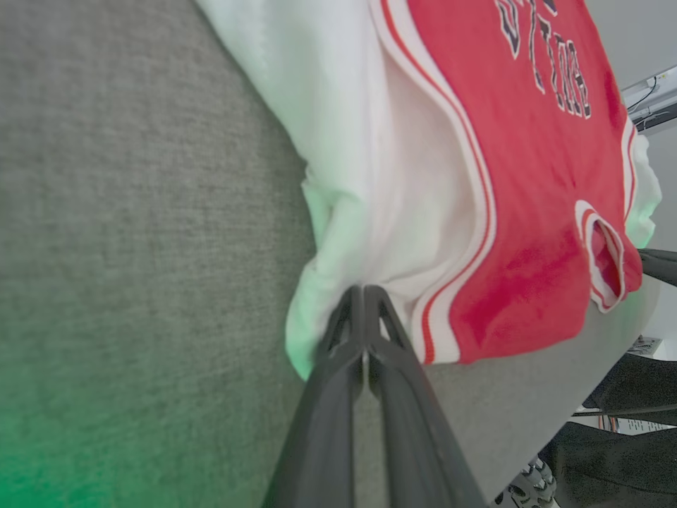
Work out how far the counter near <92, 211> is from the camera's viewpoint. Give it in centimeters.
Around 7.3 centimeters.
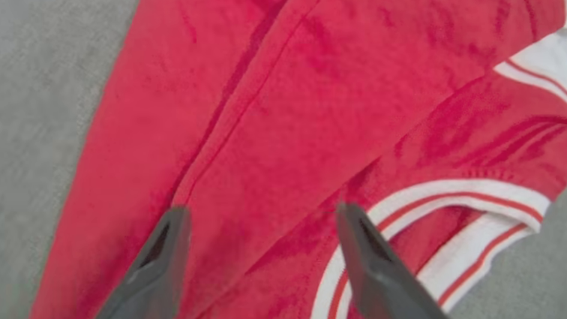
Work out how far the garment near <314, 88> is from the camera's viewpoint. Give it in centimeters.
Around 19.9 centimeters.
